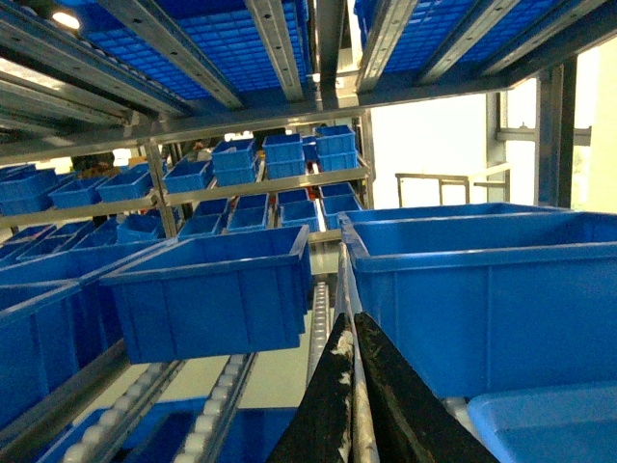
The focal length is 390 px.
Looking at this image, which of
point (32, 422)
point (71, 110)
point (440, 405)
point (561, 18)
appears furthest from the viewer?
point (71, 110)

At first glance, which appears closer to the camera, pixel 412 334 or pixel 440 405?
pixel 440 405

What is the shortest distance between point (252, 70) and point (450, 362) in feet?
2.09

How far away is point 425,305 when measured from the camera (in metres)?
0.41

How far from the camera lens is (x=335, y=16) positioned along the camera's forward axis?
57.7 centimetres

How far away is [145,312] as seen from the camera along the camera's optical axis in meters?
0.66

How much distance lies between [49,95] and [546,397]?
897mm

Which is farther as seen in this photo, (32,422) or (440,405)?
(32,422)

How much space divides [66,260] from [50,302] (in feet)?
1.65

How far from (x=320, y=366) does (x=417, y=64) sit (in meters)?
0.90

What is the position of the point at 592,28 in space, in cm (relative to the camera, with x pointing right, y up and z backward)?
(45.9, 35.8, -65.0)

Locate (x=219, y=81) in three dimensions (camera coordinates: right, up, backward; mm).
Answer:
(-187, 301, -729)

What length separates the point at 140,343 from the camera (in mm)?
676

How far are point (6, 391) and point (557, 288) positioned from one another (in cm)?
67.7

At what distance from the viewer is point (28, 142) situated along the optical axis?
0.95 meters

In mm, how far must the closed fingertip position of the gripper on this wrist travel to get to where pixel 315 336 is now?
643

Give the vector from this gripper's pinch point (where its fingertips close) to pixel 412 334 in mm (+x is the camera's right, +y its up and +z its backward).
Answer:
(92, -78, -319)

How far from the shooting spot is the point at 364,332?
0.09m

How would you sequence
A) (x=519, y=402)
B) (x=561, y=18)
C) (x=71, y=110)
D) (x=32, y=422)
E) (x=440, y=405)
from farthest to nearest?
(x=71, y=110), (x=561, y=18), (x=32, y=422), (x=519, y=402), (x=440, y=405)

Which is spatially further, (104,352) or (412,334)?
(104,352)

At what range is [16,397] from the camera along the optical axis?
1.670 feet

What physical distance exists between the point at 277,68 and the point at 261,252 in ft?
1.71

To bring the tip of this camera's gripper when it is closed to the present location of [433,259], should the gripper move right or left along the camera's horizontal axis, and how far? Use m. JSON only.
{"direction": "right", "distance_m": 0.108}

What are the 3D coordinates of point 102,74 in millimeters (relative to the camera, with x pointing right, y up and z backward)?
(-336, 259, -600)

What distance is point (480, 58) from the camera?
2.809ft

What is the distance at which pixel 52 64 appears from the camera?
539mm

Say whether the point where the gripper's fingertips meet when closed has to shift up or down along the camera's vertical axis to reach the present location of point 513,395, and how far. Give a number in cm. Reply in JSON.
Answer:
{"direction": "down", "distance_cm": 14.4}
